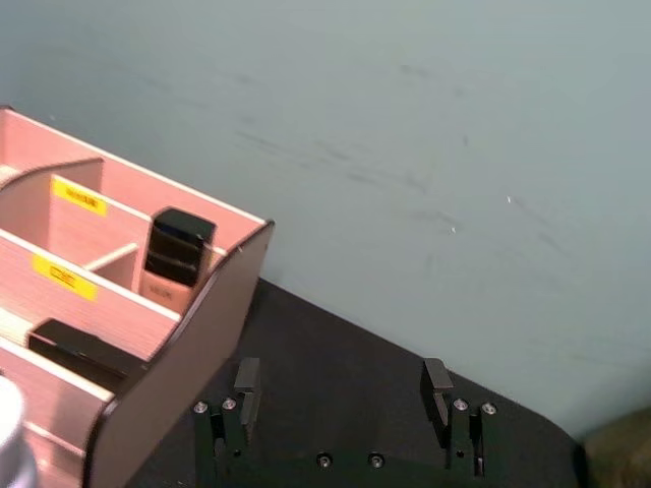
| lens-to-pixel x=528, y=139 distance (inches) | 15.1 |
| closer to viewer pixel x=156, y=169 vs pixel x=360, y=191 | pixel x=360, y=191 |
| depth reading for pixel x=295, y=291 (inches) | 20.5 |
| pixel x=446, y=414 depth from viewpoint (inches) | 5.4 |
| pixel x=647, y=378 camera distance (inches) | 16.5 |
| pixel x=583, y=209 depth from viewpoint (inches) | 15.3 |
